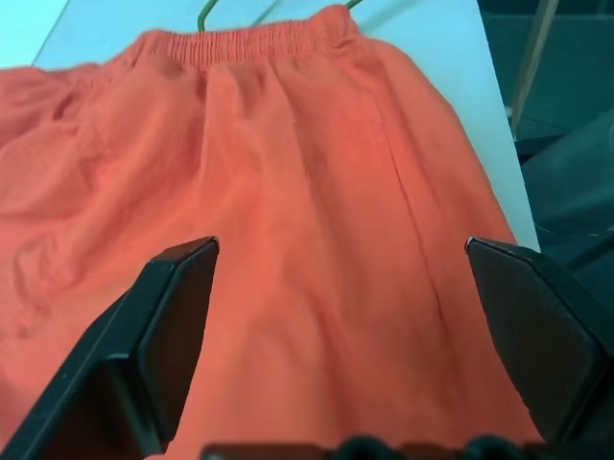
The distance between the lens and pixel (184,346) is 0.08 meters.
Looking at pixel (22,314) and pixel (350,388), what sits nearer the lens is pixel (350,388).
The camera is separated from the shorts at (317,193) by 0.18 meters.
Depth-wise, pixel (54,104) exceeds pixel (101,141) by 0.03 meters.
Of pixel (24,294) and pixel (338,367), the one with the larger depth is pixel (24,294).
